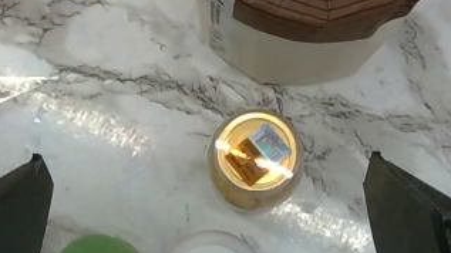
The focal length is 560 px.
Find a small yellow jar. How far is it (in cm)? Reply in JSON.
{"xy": [255, 149], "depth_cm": 25.3}
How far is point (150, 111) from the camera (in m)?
0.354
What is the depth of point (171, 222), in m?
0.339
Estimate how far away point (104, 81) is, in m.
0.359
